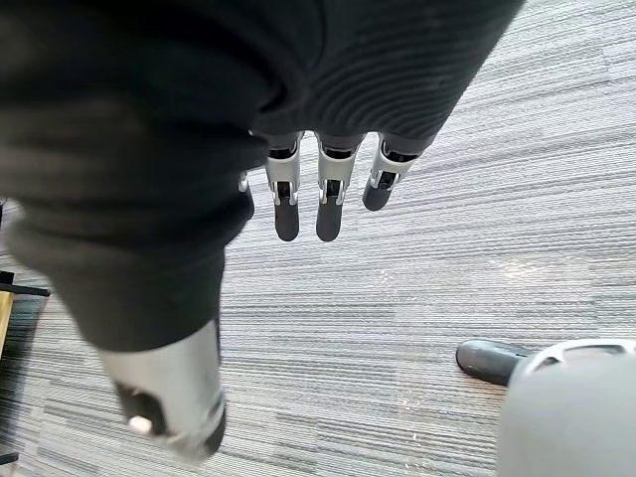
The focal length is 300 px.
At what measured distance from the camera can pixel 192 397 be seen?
0.229ft

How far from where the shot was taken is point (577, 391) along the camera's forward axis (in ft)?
0.741

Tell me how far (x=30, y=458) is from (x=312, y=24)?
1.416 meters

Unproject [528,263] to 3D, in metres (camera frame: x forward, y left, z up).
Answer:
(0.506, -0.368, -0.025)

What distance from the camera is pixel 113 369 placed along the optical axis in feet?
0.204

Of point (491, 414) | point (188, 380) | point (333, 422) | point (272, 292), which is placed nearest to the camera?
point (188, 380)

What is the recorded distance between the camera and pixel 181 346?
0.066 meters

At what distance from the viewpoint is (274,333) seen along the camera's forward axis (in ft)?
2.229

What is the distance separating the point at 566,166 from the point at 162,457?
3.471 ft

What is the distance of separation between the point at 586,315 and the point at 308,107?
0.593 m

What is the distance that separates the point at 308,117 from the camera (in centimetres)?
7.1

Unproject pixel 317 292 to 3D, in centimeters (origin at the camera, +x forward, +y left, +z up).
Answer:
(65.6, -1.7, -9.5)

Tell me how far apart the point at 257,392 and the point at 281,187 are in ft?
2.088

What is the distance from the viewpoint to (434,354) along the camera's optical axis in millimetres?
533

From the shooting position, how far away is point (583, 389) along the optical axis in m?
0.222

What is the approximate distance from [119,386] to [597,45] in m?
0.845

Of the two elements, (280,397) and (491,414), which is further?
(280,397)

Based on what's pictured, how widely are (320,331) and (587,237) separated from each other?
491mm

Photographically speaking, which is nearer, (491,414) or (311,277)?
(491,414)

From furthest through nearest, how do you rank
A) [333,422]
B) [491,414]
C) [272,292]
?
1. [272,292]
2. [333,422]
3. [491,414]

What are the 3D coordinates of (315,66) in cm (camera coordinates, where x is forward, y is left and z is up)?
(5.5, -0.1, 3.3)

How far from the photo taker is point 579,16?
1.845 feet

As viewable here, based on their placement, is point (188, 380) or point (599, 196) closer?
point (188, 380)
